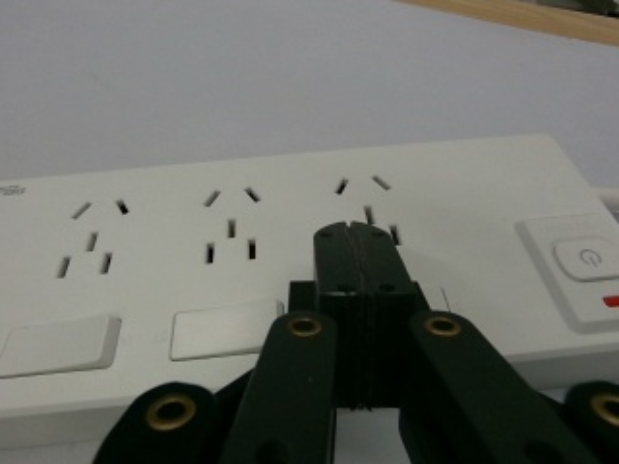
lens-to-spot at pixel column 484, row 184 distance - 14.0 cm
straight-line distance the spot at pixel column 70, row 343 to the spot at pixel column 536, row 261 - 12.8 cm
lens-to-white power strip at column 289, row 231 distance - 13.0 cm
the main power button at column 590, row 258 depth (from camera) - 11.7 cm
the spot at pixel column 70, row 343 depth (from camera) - 10.7 cm
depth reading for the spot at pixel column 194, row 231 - 13.2 cm
